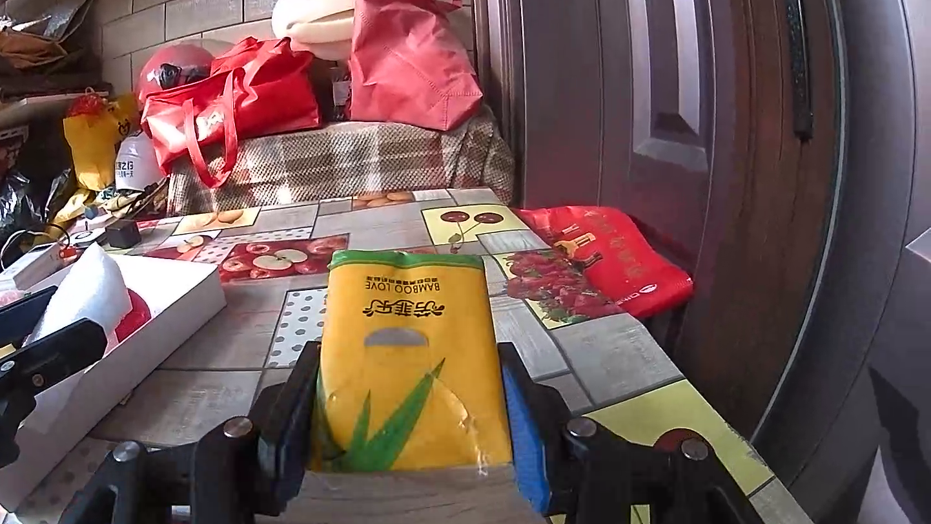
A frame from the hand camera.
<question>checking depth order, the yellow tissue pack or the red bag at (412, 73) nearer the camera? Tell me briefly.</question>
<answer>It looks like the yellow tissue pack is nearer.</answer>
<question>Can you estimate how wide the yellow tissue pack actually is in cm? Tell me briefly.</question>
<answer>Around 4.8 cm across.</answer>
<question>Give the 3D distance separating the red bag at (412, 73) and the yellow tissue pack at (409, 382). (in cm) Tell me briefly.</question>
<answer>That's roughly 69.3 cm.</answer>
